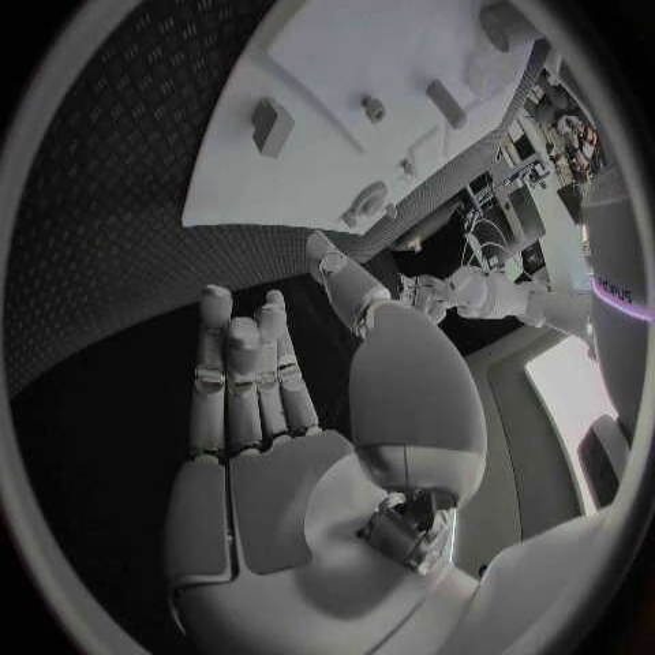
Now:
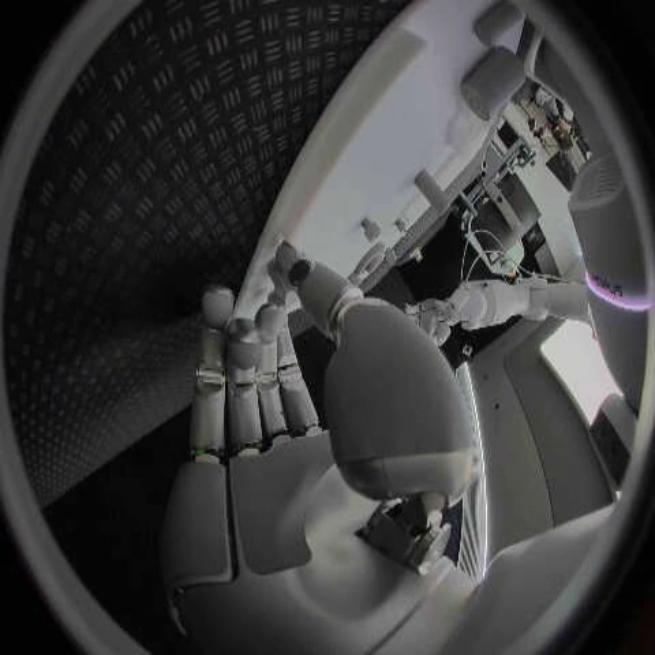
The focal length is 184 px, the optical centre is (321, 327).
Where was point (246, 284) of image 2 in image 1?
[213, 128]
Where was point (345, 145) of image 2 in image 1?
out of view
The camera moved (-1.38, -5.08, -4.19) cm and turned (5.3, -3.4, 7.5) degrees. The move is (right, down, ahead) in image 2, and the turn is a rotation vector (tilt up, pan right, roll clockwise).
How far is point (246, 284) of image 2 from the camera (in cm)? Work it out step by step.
Match in image 1: (213, 128)
Lens distortion: too large to triangulate
Estimated depth: about 12.4 cm
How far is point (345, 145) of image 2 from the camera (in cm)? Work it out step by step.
Match in image 1: out of view, so can't triangulate
Estimated depth: about 6.6 cm
